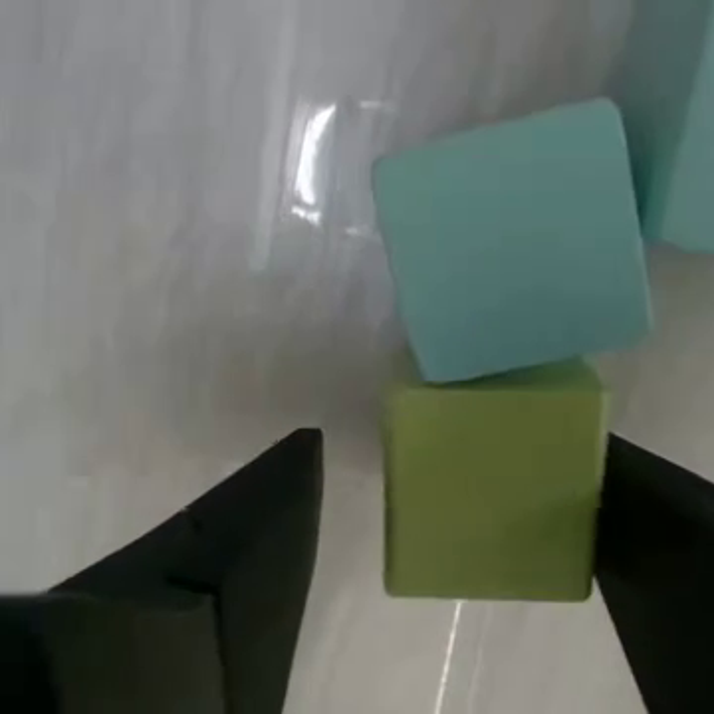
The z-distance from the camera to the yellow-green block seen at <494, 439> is 8 centimeters.
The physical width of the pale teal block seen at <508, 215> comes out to 3 centimeters.
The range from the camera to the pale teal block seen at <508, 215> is 8 centimeters.
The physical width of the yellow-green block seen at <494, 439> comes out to 3 centimeters.
